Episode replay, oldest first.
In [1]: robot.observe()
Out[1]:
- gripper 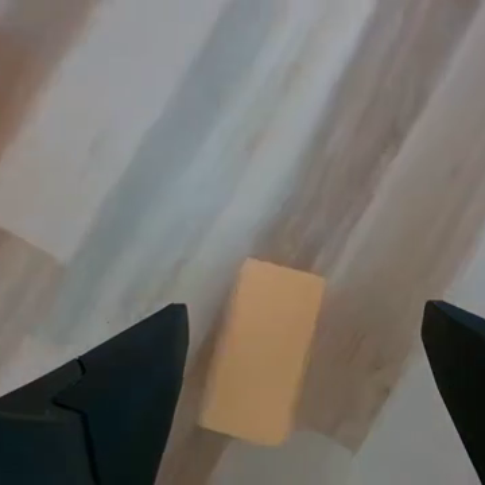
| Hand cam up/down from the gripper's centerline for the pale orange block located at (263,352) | down |
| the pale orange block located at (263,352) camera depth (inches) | 6.1 |
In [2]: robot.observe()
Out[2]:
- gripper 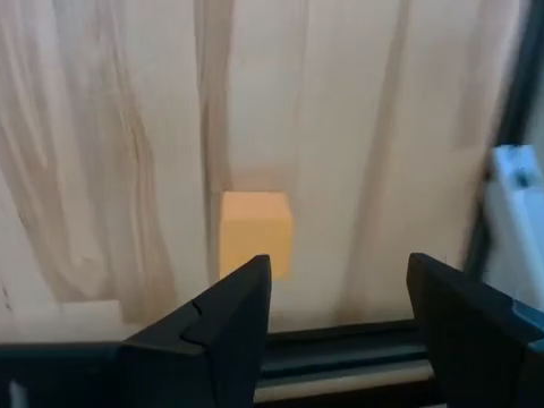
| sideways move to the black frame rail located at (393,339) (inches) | 1.7 right |
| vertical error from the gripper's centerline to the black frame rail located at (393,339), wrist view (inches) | 3.6 down |
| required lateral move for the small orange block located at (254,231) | left |
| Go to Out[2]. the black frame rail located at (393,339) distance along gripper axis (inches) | 3.2 |
